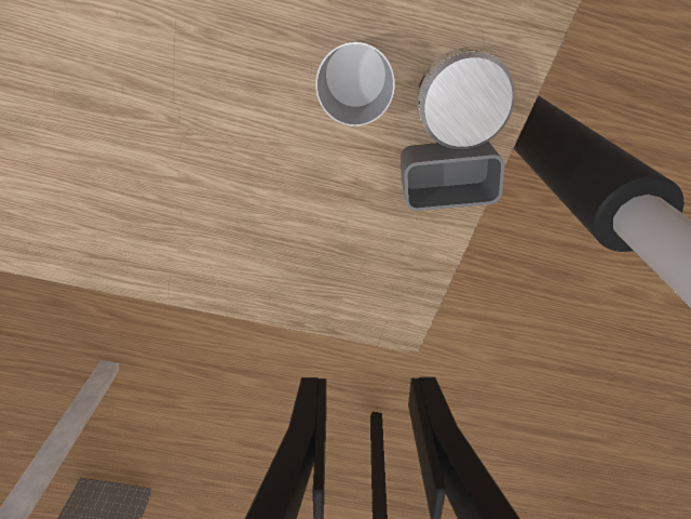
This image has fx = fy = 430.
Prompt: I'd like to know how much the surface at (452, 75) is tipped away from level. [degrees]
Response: 0°

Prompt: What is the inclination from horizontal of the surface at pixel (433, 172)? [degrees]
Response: 0°

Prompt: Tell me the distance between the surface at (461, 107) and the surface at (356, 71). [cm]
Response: 10cm

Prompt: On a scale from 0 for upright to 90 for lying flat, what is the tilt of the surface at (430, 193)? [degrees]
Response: 1°

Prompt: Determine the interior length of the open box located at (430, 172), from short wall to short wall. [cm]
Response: 9cm

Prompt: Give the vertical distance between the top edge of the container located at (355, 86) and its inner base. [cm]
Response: 5cm

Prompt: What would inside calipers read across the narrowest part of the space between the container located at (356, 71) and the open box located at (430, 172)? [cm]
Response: 5cm

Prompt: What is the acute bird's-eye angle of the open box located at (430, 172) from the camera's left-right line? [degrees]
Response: 6°

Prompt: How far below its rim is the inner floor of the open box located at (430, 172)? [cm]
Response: 5cm

